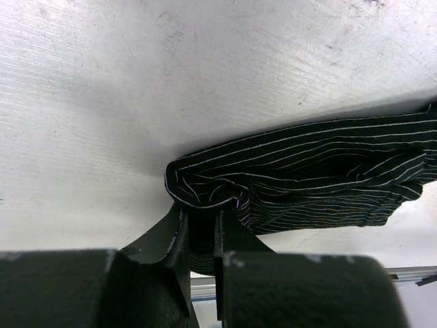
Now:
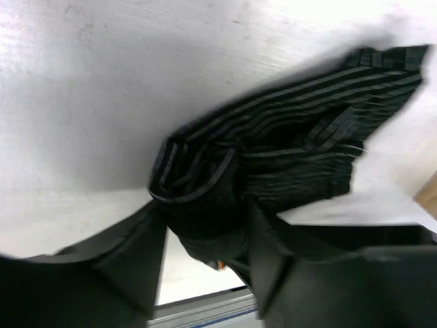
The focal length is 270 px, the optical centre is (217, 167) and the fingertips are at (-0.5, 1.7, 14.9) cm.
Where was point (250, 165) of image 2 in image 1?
[301, 185]
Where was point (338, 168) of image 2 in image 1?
[384, 203]
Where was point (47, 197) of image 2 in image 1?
[95, 181]
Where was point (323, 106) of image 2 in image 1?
[394, 147]
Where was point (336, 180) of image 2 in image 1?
[377, 213]
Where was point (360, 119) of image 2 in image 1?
[426, 166]
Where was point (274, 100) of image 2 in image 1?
[348, 133]
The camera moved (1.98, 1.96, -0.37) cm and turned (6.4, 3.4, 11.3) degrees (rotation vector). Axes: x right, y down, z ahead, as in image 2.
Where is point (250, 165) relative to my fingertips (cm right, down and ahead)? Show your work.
Match in image 1: (301, 185)
Lens distortion: small
Without the rotation = (301, 185) rotated by (-6.4, -3.4, -11.3) degrees = (289, 200)
Parallax in x = 289 − 250 = 39 px
Pixels from centre = 289 − 217 = 72 px
Depth = (focal length × move right − pixels from centre × move ahead) / parallax = (270 × 1.98 − 72 × (-0.37)) / 39 = (534.6 − (-26.64)) / 39 = 561.24 / 39 = 14.4 cm
Right of the camera = (x − centre x) × depth / focal length = (250 − 217) × 14.4 / 270 = 1.8 cm
Down from the camera = (y − centre y) × depth / focal length = (165 − 167) × 14.4 / 270 = -0.1 cm
From the fingertips = (right, down, depth) − fingertips = (1.8, -0.1, 14.4) − (-0.5, 1.7, 14.9) = (2.3, -1.8, -0.5) cm
Would closing now pinch that exact spot? maybe
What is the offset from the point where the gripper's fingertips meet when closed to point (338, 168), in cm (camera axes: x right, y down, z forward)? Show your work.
Match in image 1: (384, 203)
Lens distortion: small
Without the rotation = (384, 203) rotated by (-6.4, -3.4, -11.3) degrees = (371, 201)
Parallax in x = 371 − 338 = 33 px
Pixels from centre = 371 − 217 = 154 px
Depth = (focal length × move right − pixels from centre × move ahead) / parallax = (270 × 1.98 − 154 × (-0.37)) / 33 = (534.6 − (-56.98)) / 33 = 591.58 / 33 = 17.9 cm
Right of the camera = (x − centre x) × depth / focal length = (338 − 217) × 17.9 / 270 = 8.0 cm
Down from the camera = (y − centre y) × depth / focal length = (168 − 167) × 17.9 / 270 = 0.1 cm
From the fingertips = (right, down, depth) − fingertips = (8.0, 0.1, 17.9) − (-0.5, 1.7, 14.9) = (8.5, -1.6, 3.0) cm
Would closing now pinch that exact spot? no
